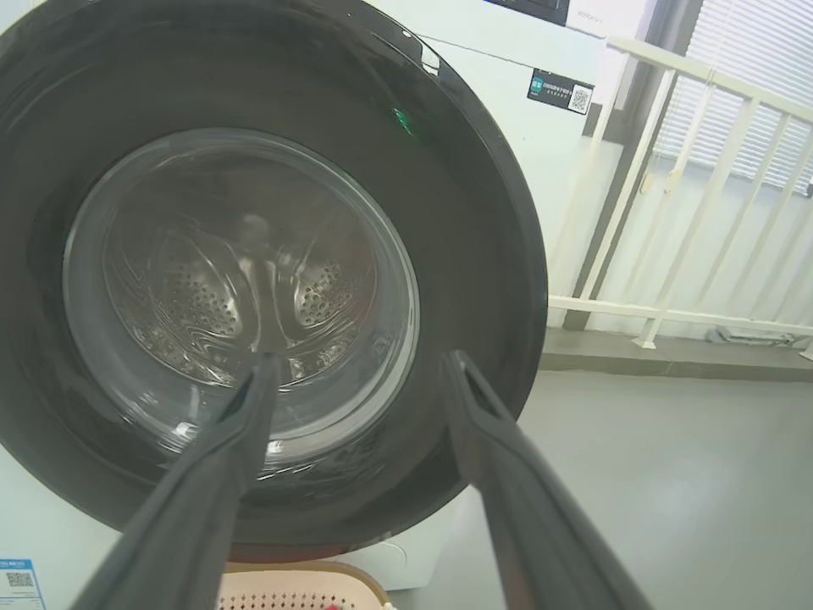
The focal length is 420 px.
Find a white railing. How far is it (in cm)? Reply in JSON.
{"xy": [797, 265], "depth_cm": 163.0}
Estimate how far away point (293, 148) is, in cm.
32.5
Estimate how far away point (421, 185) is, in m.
0.318
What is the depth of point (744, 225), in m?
1.523
